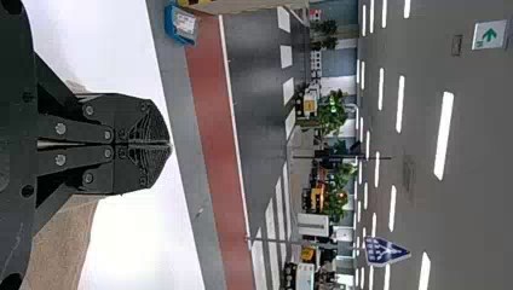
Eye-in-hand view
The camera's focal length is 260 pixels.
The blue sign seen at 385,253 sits 300.8 cm from the camera.
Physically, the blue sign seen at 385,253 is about 47.0 cm in length.
